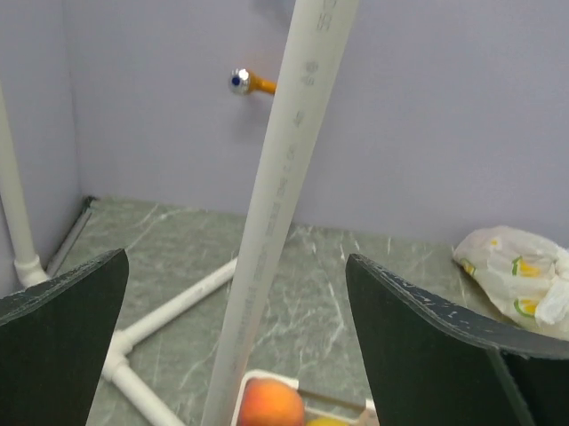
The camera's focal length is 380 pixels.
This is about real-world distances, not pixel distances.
Measured point to point, the point at [493, 222] and the point at [400, 64] are 17 inches apart.
Between the point at [377, 247] and the point at [497, 363], the distance is 31 inches.
Measured from the camera, the point at [400, 64] is 26 inches away.
From the viewpoint of this photo, the point at [494, 258] is 29 inches away.
The difference in camera distance, the point at [493, 222] minus the point at [44, 256], is 11 inches.
From the point at [44, 256] to the point at [372, 330] it is 25 inches.
In this image, the depth of the point at [377, 247] is roughly 33 inches.
From the lens, the point at [372, 330] is about 5 inches away.
